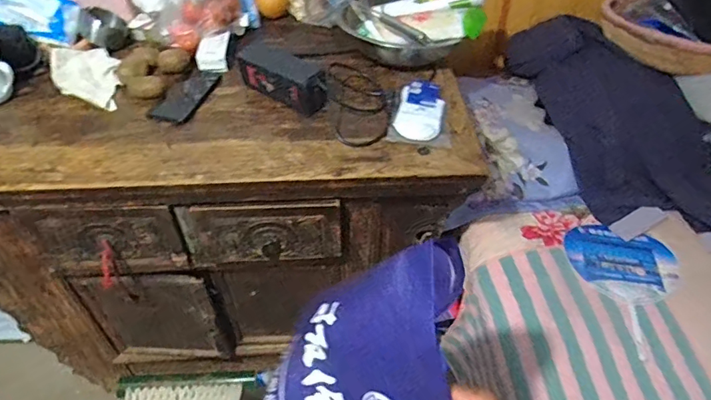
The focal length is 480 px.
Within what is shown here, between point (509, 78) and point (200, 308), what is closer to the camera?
point (200, 308)

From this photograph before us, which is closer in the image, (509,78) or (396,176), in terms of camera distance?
(396,176)

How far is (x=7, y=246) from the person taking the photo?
854 mm

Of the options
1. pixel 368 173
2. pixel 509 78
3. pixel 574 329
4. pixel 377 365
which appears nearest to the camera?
pixel 377 365

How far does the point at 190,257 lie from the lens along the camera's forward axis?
90.4 cm

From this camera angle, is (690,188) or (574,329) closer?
(574,329)

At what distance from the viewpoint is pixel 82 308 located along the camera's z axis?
3.298 ft

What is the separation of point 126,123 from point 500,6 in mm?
910

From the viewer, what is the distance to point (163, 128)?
837mm

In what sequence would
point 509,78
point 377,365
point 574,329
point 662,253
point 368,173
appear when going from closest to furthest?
point 377,365 → point 368,173 → point 574,329 → point 662,253 → point 509,78

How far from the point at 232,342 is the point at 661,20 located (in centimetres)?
118.2

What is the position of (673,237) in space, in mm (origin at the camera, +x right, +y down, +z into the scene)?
(671, 78, 1013)

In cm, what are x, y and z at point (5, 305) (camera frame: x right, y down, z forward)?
(-70.1, 21.2, 98.6)

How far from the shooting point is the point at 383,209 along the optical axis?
87.4 centimetres

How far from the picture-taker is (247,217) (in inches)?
32.36

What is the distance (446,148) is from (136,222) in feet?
1.77

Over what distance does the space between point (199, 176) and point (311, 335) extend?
0.38 m

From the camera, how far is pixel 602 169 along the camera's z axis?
1.05 meters

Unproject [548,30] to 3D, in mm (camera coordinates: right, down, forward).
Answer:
(477, -420, 1183)

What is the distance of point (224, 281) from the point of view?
1010 millimetres

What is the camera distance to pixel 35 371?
4.309 ft

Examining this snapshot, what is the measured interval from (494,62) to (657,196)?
1.615ft

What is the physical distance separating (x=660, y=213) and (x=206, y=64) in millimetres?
1004
